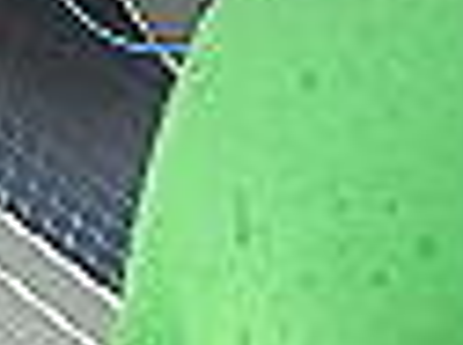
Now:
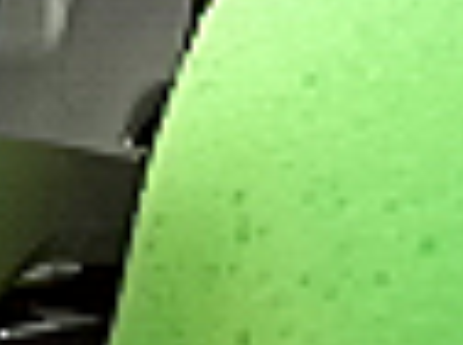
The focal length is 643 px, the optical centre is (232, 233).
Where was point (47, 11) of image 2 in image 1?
out of view
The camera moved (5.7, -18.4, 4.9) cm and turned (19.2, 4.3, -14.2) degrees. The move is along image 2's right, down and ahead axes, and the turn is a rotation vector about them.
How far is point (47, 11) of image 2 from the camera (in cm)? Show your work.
Match in image 1: out of view, so can't triangulate
Estimated depth ≈ 56.0 cm
